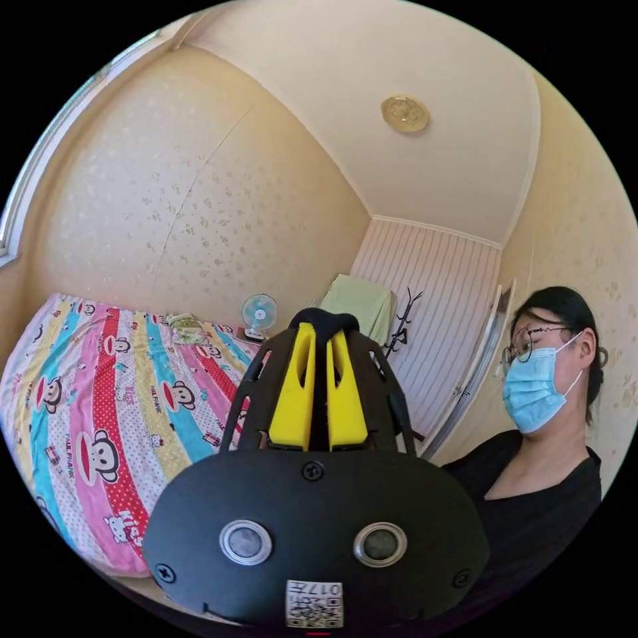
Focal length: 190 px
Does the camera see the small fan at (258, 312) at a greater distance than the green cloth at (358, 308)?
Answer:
no
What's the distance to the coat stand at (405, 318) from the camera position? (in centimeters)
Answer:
228.2 centimeters
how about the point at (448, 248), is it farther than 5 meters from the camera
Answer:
no
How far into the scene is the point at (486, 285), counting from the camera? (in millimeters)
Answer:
1831 millimeters
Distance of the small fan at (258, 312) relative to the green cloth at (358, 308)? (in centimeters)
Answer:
126.9 centimeters
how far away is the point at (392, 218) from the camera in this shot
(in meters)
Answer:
2.526 meters
